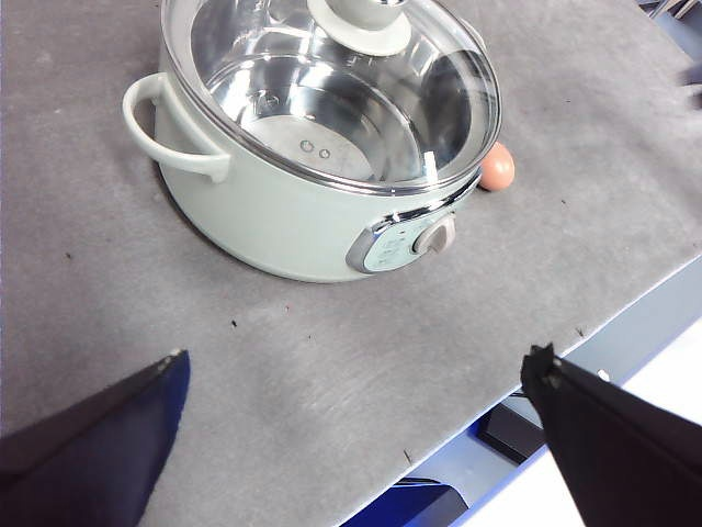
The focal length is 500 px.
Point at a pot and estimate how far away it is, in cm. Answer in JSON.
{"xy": [327, 129], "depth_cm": 47.5}
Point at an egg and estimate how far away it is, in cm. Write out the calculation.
Location: (498, 164)
Edge pixels: (496, 190), (500, 143)
Size in pixels = sqrt((500 - 496)^2 + (190 - 143)^2) = 47 px
Actual size: about 5.1 cm
Distance from the camera = focal length * actual size / size in pixels = 500 * 5.1 / 47 = 54.3 cm
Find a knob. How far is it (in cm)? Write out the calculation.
Location: (437, 236)
Edge pixels: (417, 253), (454, 225)
Size in pixels = sqrt((454 - 417)^2 + (253 - 225)^2) = 46 px
Actual size: about 3.4 cm
Distance from the camera = focal length * actual size / size in pixels = 500 * 3.4 / 46 = 37.0 cm
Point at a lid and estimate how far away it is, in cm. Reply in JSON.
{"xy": [364, 99], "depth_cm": 46.9}
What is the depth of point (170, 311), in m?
0.36
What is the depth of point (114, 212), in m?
0.39
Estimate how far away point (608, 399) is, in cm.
9.9
